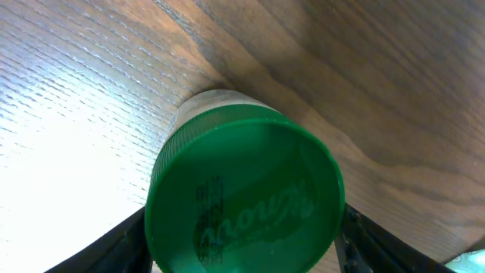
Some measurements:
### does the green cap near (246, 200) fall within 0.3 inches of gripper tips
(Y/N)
N.

